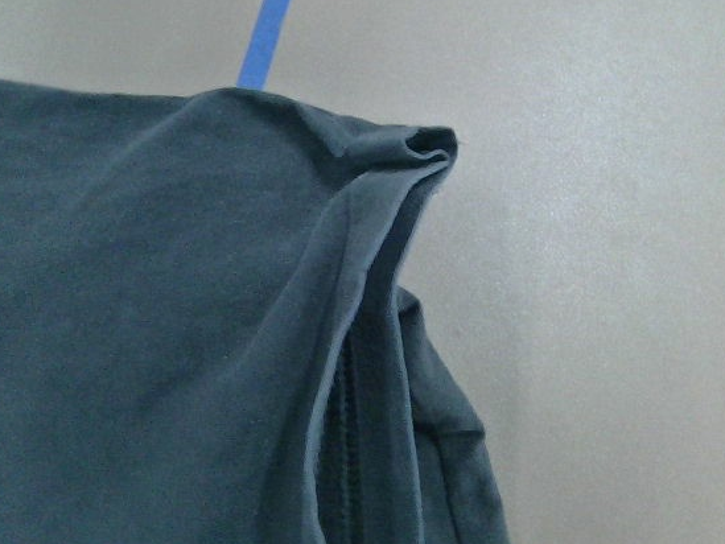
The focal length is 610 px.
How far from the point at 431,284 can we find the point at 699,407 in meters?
0.09

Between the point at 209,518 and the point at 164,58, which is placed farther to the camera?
the point at 164,58

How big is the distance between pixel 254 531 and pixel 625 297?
0.14m

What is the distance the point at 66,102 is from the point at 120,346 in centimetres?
9.0

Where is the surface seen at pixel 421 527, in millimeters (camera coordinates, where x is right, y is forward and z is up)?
(16, 160, -67)

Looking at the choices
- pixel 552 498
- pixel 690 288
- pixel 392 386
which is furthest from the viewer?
pixel 690 288

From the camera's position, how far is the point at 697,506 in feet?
0.61

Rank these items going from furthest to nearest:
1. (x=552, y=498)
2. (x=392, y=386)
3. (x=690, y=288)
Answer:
(x=690, y=288) > (x=552, y=498) > (x=392, y=386)

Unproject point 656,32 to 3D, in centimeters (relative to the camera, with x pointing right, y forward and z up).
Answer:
(11.1, 23.5, 9.1)

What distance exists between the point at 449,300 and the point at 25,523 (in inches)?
5.50

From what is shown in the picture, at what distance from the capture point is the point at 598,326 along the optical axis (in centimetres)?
20.0

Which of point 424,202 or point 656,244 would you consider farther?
point 656,244

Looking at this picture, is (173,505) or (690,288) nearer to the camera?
(173,505)

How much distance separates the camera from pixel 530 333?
198 millimetres

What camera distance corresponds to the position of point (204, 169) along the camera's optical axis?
0.20 m

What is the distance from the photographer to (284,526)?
161 mm

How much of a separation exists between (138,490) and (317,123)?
0.12 m

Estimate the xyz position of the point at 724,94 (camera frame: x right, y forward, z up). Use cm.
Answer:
(13.3, 22.9, 6.5)

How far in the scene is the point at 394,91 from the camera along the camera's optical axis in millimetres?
222

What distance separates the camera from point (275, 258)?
186mm

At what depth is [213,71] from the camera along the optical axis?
0.724ft

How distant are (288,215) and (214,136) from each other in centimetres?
3.7

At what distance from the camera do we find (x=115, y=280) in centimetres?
18.3
